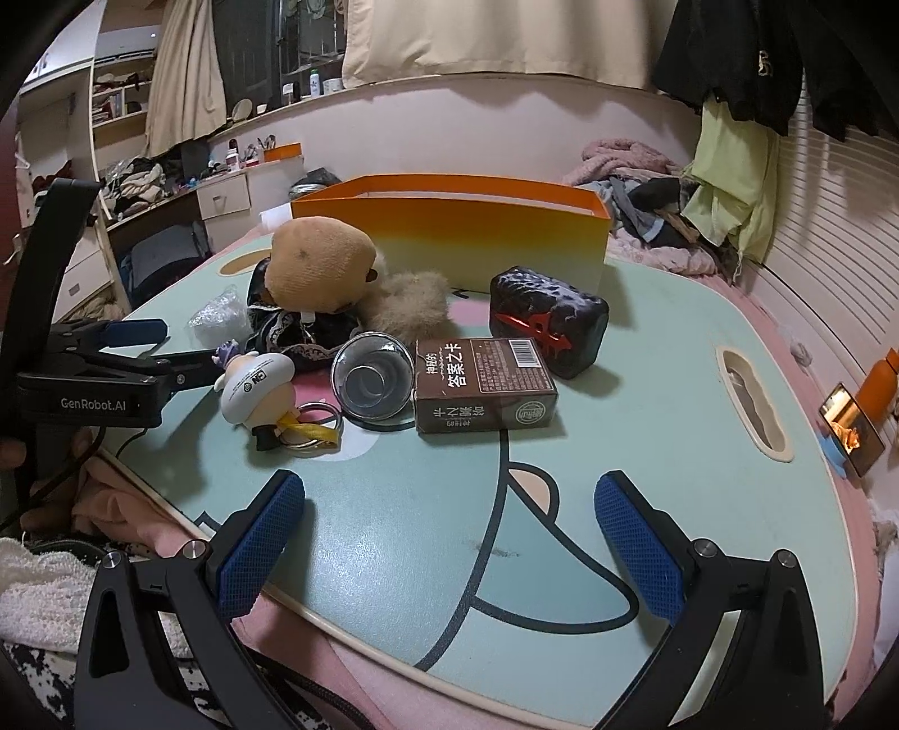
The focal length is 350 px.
How wide do my fingers need to spread to hold the brown card box? Give it in inches. Tell me briefly. -> Best guess: 2.1 inches.
How far is the brown card box at pixel (488, 383) to the brown plush at pixel (323, 259)? Give it in inches. Tell me briefly. -> About 3.6 inches.
how far away is the brown plush at pixel (323, 259) from the camera in this shot
Give it in inches. Tell me briefly. -> I'd estimate 5.6 inches.
